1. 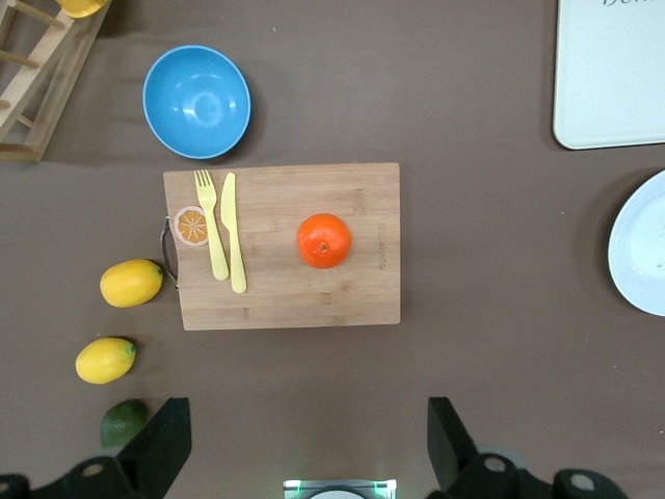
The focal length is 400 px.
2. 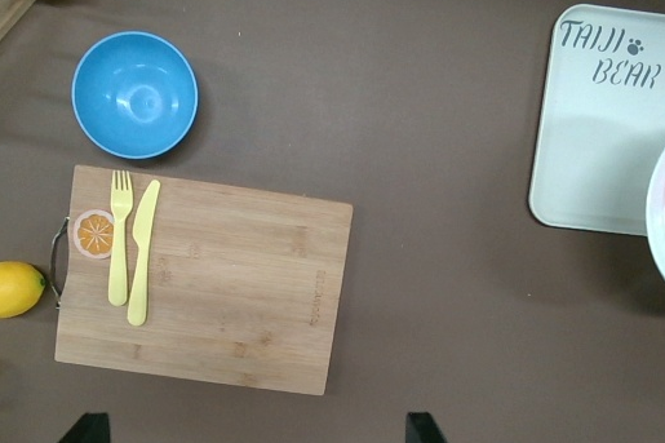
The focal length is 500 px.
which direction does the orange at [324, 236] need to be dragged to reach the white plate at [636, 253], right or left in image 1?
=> right
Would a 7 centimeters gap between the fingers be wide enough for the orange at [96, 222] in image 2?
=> yes
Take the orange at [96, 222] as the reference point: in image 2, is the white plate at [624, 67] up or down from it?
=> up
